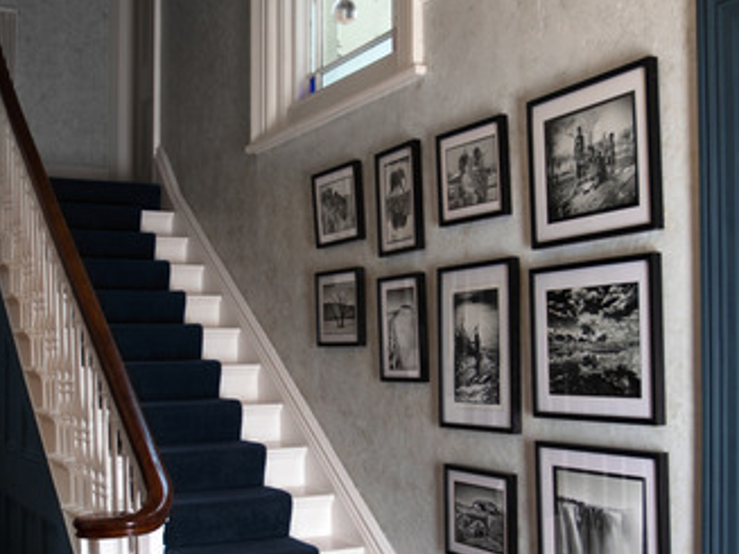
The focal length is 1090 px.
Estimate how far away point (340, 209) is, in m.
4.613
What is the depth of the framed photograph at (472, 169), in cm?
369.5
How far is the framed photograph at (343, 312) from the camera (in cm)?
460.5
